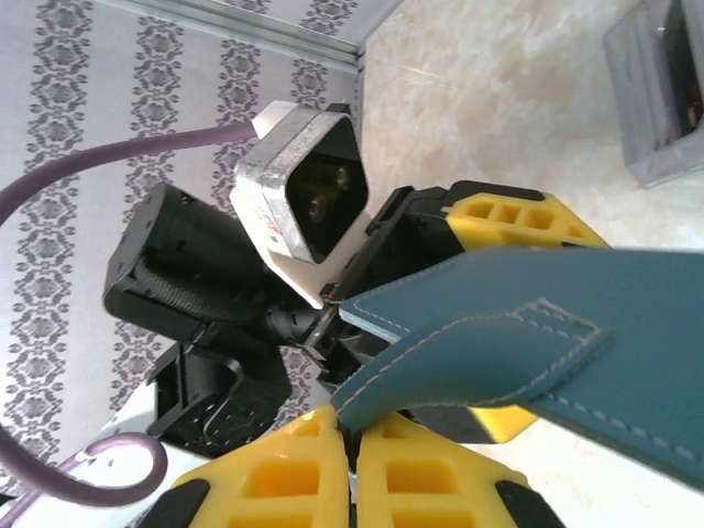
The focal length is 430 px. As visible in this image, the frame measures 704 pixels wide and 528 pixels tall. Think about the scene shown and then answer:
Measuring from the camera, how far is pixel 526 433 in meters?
0.403

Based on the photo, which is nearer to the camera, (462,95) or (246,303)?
(246,303)

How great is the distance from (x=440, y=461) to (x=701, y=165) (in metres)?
0.314

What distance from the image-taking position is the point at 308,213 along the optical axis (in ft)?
0.495

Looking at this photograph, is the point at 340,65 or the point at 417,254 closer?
the point at 417,254

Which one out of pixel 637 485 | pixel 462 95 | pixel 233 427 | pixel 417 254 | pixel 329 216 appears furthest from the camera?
pixel 462 95

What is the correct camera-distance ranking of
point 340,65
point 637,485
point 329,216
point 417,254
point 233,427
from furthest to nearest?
point 340,65, point 637,485, point 233,427, point 417,254, point 329,216

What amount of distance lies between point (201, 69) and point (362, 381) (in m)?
0.809

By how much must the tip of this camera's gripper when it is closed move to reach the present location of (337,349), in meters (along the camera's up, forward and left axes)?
(0.002, 0.086, 0.007)

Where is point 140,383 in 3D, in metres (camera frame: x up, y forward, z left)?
(-0.182, 0.684, 0.337)

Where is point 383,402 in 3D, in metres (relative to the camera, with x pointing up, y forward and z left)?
(-0.024, 0.079, -0.006)

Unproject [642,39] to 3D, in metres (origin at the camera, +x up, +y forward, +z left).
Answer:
(0.147, 0.274, -0.186)

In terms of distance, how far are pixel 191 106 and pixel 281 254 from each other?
68.5 cm

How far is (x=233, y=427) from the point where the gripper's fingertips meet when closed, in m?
0.191

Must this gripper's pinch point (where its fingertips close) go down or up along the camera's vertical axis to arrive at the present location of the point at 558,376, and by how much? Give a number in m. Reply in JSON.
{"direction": "up", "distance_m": 0.020}

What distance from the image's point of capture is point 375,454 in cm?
7.0

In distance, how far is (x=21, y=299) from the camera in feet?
2.027

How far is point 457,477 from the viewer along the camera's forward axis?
65mm

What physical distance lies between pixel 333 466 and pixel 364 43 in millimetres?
868

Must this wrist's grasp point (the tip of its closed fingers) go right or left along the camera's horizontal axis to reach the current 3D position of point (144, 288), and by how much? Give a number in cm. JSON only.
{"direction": "left", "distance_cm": 9.8}

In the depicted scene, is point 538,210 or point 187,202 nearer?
point 538,210

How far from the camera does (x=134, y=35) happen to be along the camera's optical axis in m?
0.704

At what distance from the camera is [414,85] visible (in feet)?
2.032

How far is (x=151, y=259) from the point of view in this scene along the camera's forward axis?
0.196 m

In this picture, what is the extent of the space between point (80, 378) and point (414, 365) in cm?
72.4

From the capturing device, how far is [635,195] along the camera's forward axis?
0.323 m

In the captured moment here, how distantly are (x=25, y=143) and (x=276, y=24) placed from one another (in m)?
0.456
